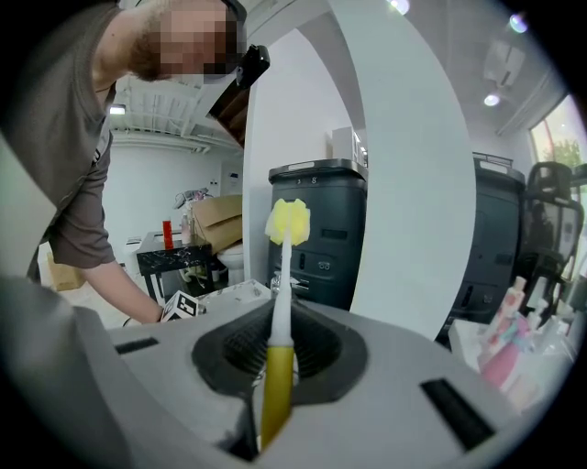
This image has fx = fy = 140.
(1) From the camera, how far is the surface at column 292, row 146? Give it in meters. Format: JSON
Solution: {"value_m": 1.124}
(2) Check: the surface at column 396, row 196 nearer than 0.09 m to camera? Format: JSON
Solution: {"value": false}
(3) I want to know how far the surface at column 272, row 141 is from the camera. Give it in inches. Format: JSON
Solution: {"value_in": 37.7}
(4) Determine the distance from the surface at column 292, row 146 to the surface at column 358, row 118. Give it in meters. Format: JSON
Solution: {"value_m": 3.874}
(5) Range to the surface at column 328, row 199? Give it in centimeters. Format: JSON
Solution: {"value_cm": 59.8}
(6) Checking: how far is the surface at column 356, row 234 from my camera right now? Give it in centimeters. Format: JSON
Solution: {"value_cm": 58.0}
